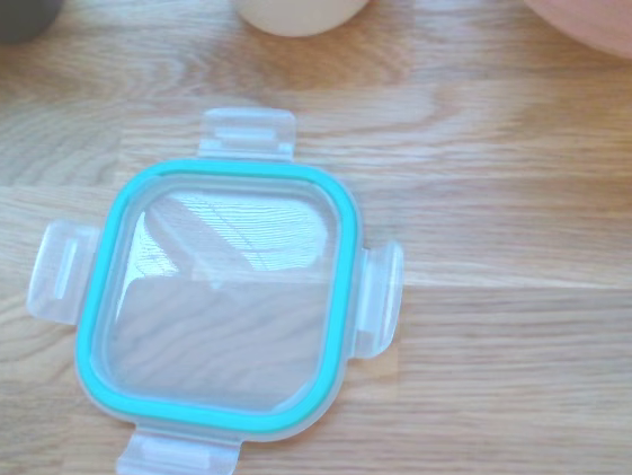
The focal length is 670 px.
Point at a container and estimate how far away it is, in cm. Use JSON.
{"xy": [222, 299], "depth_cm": 31.7}
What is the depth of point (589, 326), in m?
0.278
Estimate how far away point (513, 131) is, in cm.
31.2
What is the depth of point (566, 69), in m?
0.317
